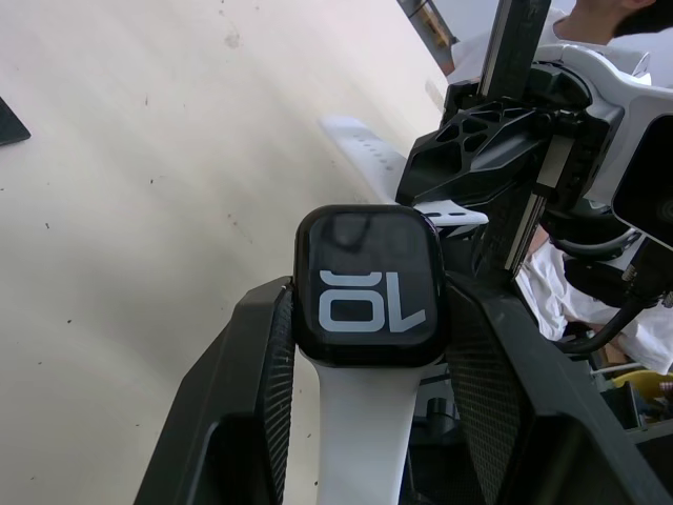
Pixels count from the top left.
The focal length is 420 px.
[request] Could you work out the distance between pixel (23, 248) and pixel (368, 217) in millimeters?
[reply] approx. 108mm
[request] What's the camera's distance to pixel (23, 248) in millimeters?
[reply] approx. 127mm
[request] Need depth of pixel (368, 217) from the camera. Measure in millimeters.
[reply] approx. 102mm
